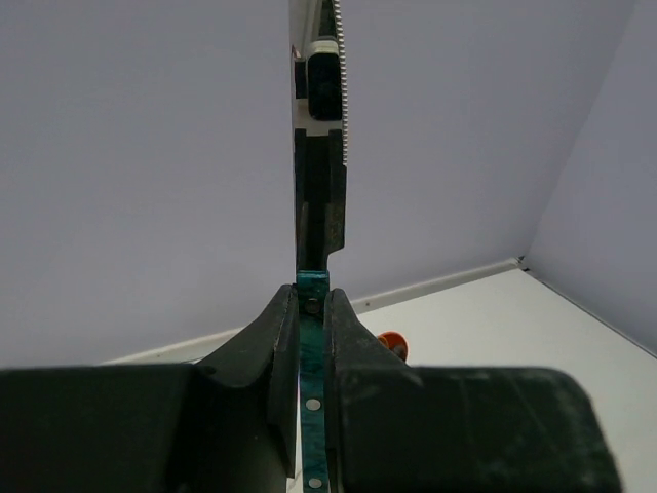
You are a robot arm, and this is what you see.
From where the camera stands, is point (532, 133) or point (199, 420) closer? Answer: point (199, 420)
Next, the distance between point (532, 133) and point (452, 67). Answer: 23 centimeters
Has point (452, 67) got more than 30 centimeters of space between it and the camera? Yes or no? Answer: yes
What distance separates point (423, 191) from the camera? Answer: 62 centimeters
How far is point (423, 191) to point (181, 60)? Answer: 39 centimeters
Could you estimate how far point (408, 71) is from the camera? Answer: 49 centimeters
Camera-to-point (181, 60) range? Answer: 37 centimeters
